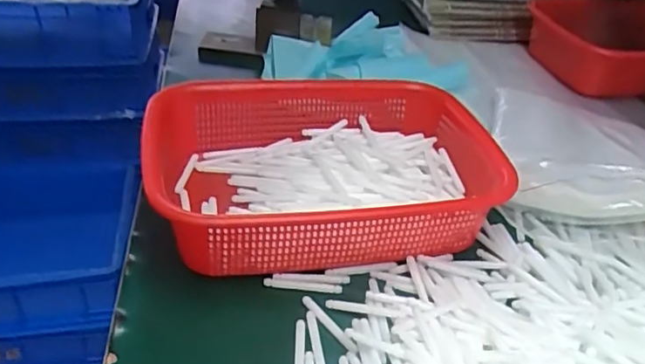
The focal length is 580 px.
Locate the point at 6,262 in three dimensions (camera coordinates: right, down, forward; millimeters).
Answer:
(-551, 140, 1038)

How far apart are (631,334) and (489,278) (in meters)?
0.106

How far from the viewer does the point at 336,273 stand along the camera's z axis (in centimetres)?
44.3

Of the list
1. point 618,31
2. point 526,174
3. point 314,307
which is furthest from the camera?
point 618,31

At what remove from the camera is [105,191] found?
1047mm

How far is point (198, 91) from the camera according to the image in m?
0.507

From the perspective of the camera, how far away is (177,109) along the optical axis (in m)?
0.505

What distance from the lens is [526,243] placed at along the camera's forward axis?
48.0 cm

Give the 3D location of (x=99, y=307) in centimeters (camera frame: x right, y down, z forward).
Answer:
(-33.2, 18.8, 88.1)

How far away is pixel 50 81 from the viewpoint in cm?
95.2

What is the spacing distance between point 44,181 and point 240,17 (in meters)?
0.493

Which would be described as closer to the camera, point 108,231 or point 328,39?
point 328,39

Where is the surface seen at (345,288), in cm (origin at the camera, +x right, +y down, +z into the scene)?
(1.7, 8.0, 43.3)

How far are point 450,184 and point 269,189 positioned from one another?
0.538 feet

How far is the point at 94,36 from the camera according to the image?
91.5cm

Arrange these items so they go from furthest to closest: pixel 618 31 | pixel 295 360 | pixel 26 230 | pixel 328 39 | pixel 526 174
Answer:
1. pixel 26 230
2. pixel 618 31
3. pixel 328 39
4. pixel 526 174
5. pixel 295 360

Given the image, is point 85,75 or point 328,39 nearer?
point 328,39

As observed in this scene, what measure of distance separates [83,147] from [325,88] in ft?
2.056

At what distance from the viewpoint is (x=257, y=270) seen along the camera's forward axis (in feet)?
1.415

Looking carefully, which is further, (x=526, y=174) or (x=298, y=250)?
(x=526, y=174)

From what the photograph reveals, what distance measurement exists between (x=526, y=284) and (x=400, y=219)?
11.1 centimetres

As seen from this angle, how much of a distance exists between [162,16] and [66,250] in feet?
1.511

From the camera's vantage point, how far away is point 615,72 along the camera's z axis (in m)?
0.721
